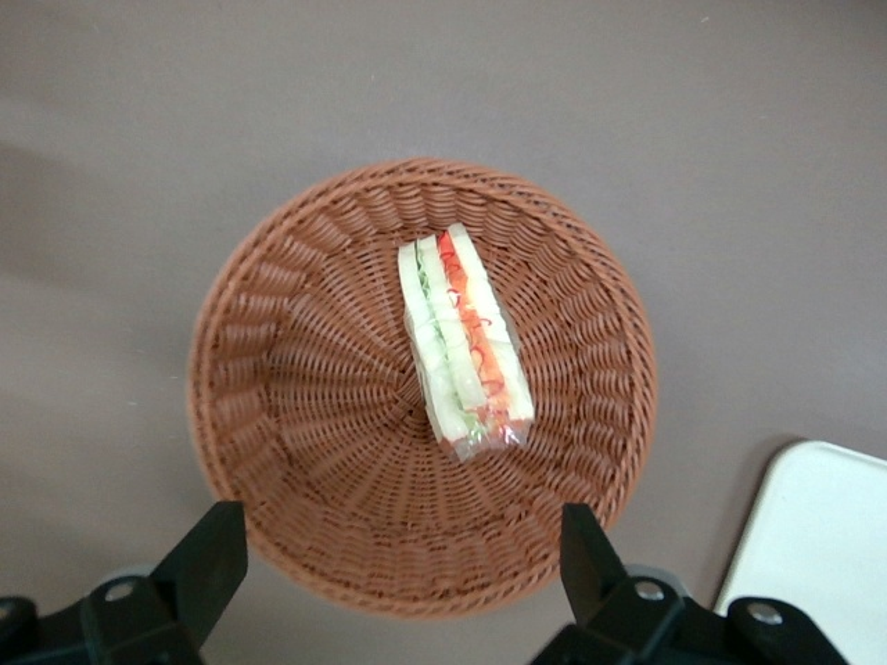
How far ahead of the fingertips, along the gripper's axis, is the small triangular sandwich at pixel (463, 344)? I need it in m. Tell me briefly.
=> About 0.124m, forward only.
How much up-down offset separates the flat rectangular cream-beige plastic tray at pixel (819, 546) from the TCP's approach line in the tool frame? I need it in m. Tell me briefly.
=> Jog 0.147m down.
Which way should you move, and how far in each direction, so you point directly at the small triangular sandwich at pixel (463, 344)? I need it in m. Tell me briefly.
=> About 0.021m to the right and 0.030m up.
